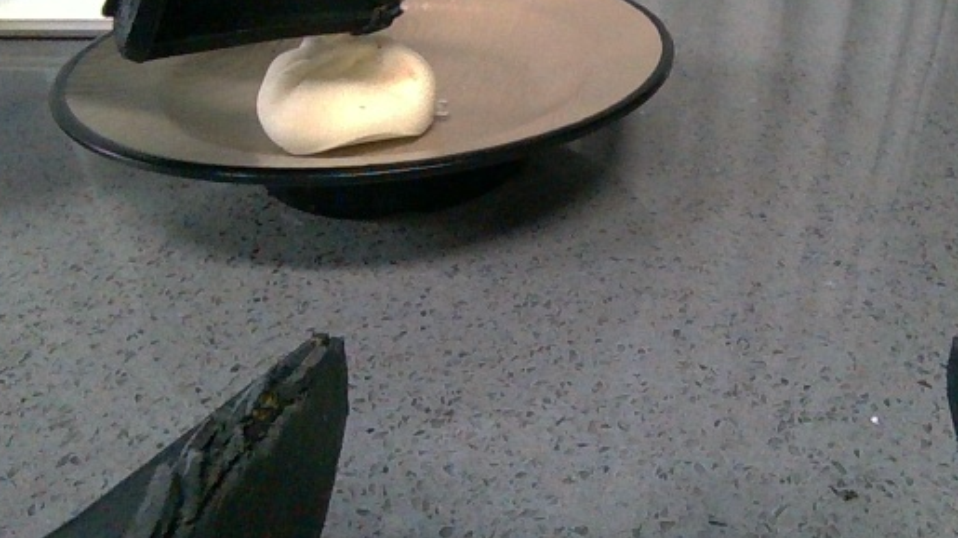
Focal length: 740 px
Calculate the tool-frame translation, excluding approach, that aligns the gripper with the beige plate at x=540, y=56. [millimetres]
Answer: Left: 21 mm, then down: 42 mm
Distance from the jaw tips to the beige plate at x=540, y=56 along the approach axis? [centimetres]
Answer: 23.4 cm
